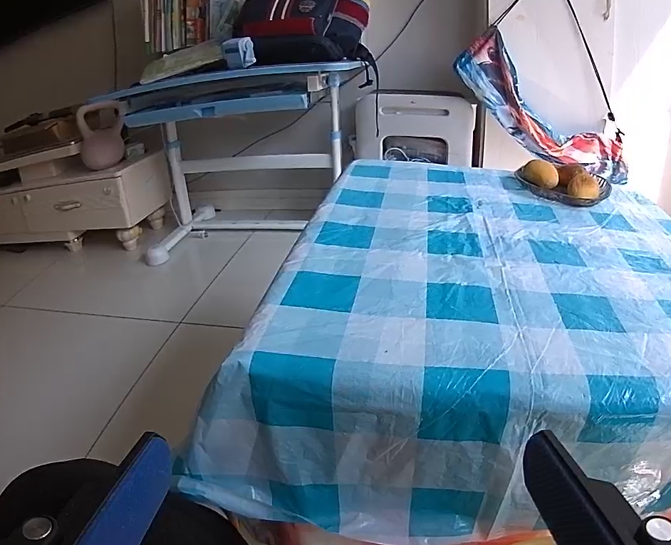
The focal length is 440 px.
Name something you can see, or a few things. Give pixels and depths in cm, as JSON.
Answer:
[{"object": "blue checked cloth", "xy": [491, 306], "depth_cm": 32.6}, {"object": "desk", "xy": [234, 92], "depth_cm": 113.3}]

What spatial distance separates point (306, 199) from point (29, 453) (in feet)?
4.203

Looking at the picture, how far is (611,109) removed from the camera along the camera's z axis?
1082mm

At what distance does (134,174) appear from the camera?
1.403 meters

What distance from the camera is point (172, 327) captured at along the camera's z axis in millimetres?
1071

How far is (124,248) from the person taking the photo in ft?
4.963

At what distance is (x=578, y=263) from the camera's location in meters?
0.389

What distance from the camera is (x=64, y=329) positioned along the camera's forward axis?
107.9cm

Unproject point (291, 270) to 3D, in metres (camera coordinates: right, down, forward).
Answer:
(-0.038, -0.002, 0.382)

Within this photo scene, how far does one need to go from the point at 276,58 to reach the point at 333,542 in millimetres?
1059

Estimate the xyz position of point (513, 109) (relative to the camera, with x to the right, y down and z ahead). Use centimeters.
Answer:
(49.9, -47.4, 111.9)

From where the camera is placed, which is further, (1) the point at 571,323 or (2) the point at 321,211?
(2) the point at 321,211

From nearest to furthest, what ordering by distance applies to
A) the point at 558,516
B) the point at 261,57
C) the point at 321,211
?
1. the point at 558,516
2. the point at 321,211
3. the point at 261,57

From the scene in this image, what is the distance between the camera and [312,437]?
0.280 m

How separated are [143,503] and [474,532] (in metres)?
0.304

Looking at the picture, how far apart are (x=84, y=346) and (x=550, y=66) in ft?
4.946

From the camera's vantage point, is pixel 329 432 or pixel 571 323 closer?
pixel 329 432

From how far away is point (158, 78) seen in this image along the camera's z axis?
1.115m
